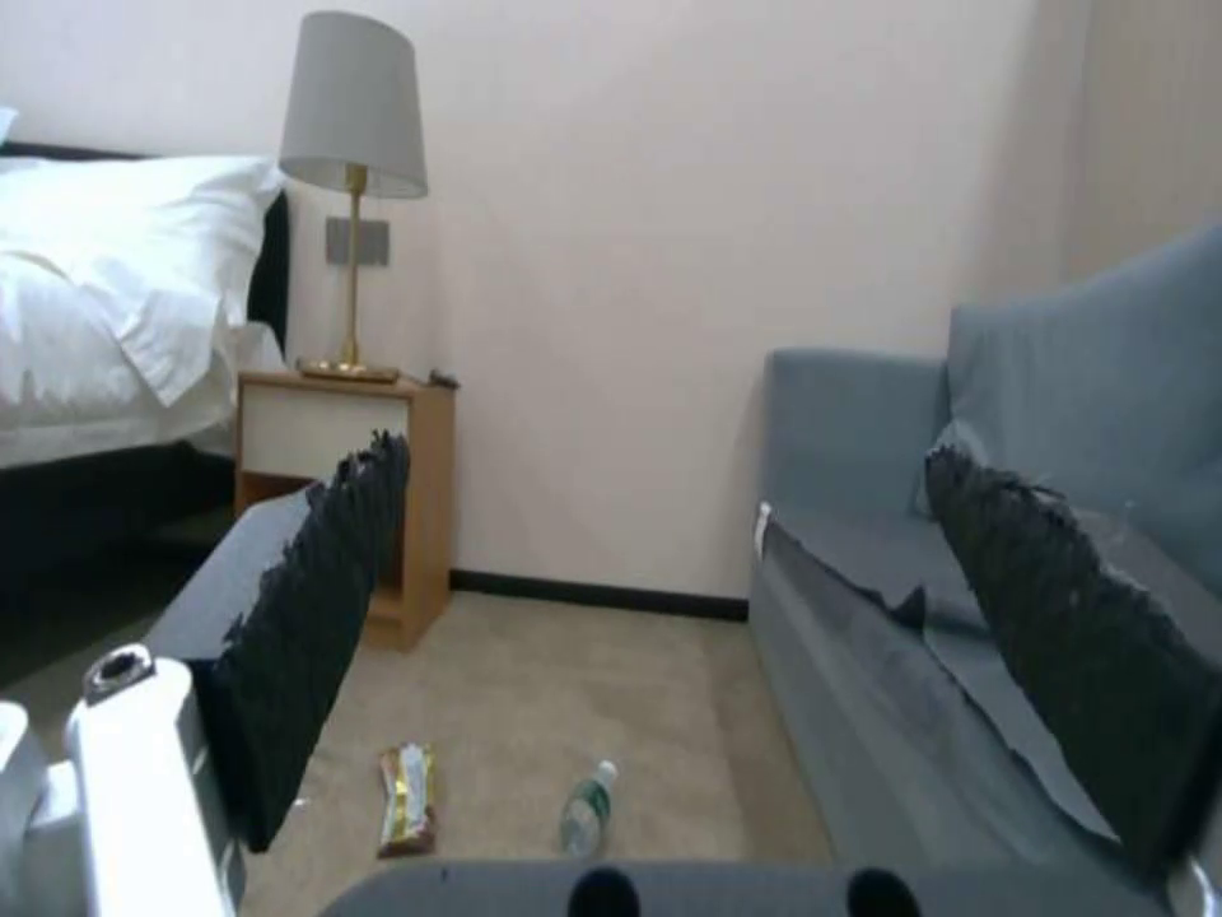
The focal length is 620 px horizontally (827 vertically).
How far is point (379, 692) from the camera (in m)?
1.214
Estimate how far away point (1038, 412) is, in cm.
119.9
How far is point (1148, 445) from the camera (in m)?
1.015
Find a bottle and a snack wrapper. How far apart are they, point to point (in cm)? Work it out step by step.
Bottle: at (587, 804), depth ≈ 87.1 cm
Snack wrapper: at (407, 797), depth ≈ 90.6 cm
Offset across the image ≈ 26.6 cm
Depth offset = 90.6 - 87.1 = 3.5 cm
Straight-line distance = √(offset across the image² + depth offset²) = √(26.6² + 3.5²) = 26.8 cm
